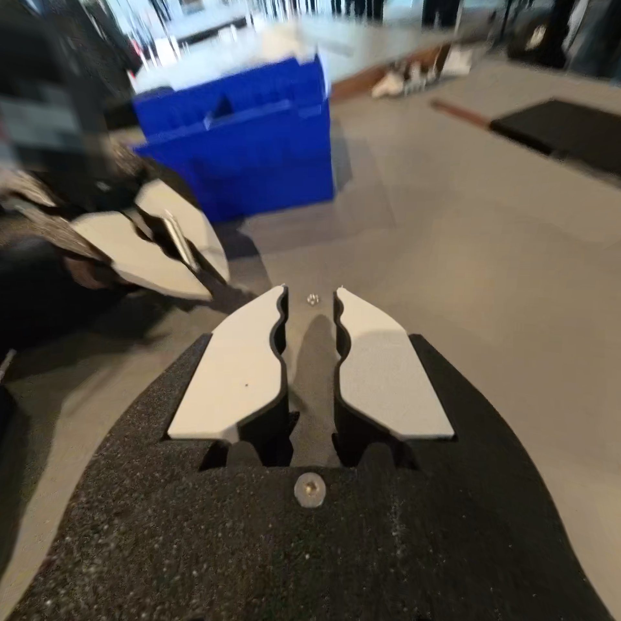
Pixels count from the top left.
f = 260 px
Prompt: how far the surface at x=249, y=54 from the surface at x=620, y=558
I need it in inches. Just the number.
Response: 48.6

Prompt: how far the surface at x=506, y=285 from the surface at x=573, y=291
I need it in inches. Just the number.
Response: 1.6

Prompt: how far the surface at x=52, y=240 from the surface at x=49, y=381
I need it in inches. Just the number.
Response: 6.0

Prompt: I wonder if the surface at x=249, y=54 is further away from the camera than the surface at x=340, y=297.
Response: yep

